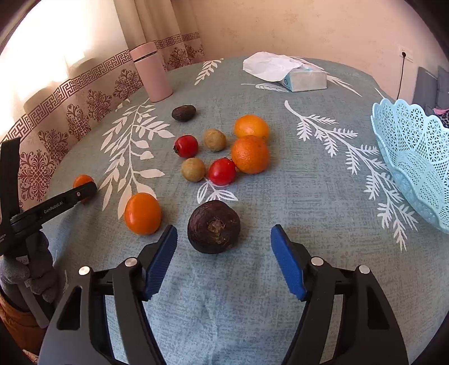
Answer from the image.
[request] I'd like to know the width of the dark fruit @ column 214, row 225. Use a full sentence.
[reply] The dark fruit @ column 214, row 225 has a width of 4.0 cm.
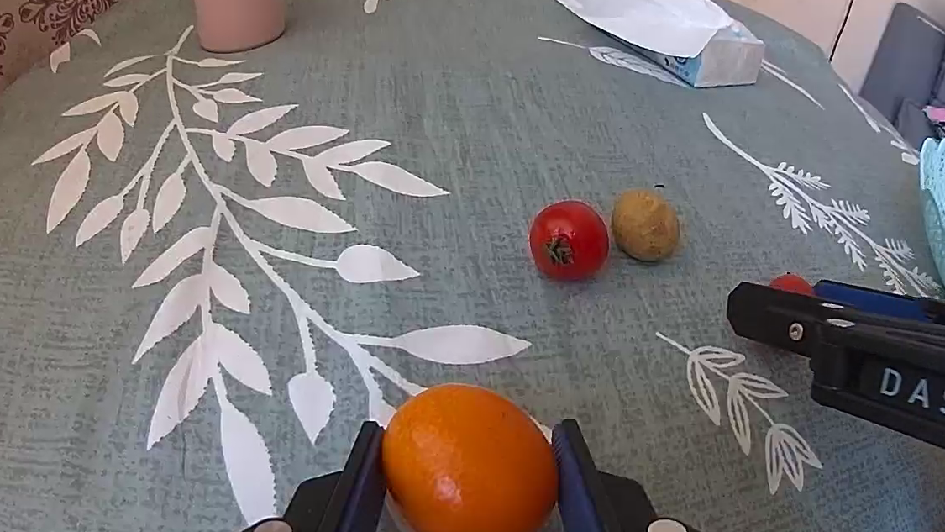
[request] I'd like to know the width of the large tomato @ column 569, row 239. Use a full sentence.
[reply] The large tomato @ column 569, row 239 has a width of 2.8 cm.
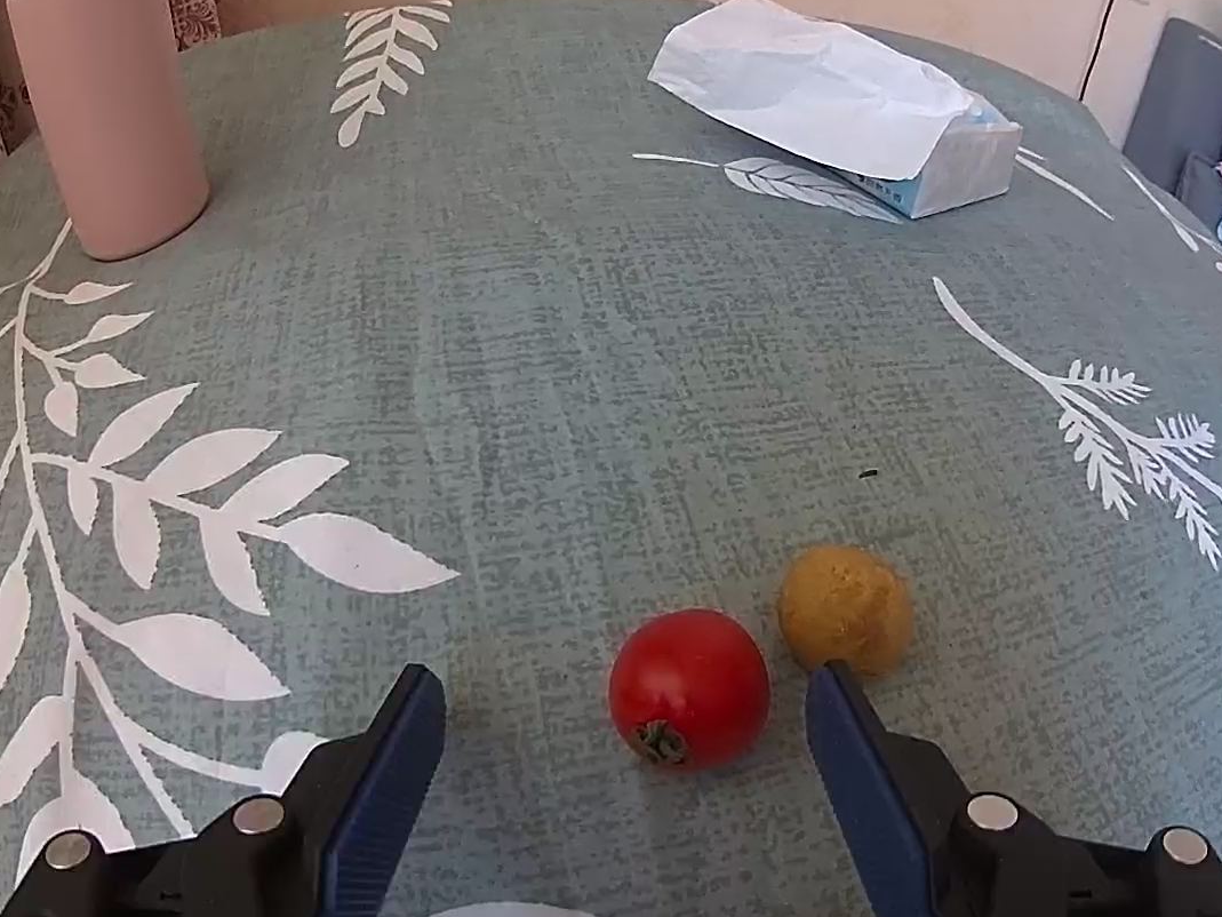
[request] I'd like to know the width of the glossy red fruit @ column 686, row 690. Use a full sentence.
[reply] The glossy red fruit @ column 686, row 690 has a width of 2.8 cm.
